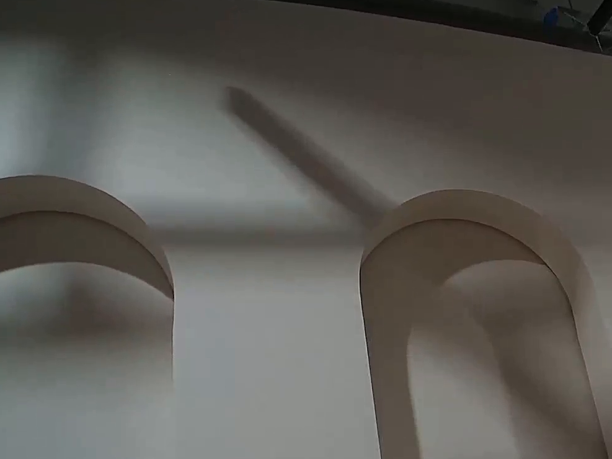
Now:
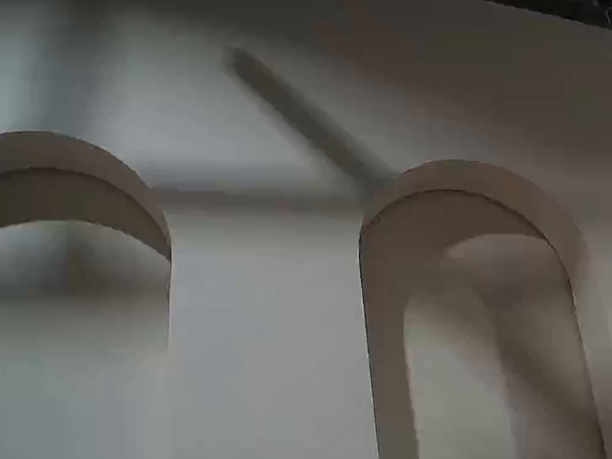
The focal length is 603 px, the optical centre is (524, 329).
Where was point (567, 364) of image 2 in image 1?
[571, 388]
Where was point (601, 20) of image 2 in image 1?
[592, 45]
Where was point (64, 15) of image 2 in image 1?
[61, 58]
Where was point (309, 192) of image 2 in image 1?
[309, 226]
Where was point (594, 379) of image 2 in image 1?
[599, 402]
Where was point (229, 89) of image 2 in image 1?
[226, 127]
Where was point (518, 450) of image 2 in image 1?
out of view
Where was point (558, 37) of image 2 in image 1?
[551, 64]
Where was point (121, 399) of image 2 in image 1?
[127, 439]
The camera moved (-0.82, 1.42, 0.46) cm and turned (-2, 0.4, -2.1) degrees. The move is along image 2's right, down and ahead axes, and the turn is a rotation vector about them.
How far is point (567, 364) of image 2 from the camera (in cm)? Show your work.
Match in image 1: (571, 388)
Lens distortion: small
Without the rotation = (571, 388) rotated by (2, -0.4, 2.1) degrees = (565, 368)
Parallax in y = 368 - 364 = 4 px, too small to triangulate
Depth by eye ≈ 210.8 cm
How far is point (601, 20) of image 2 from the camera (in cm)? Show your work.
Match in image 1: (592, 45)
Lens distortion: too large to triangulate
Depth by eye ≈ 262.1 cm
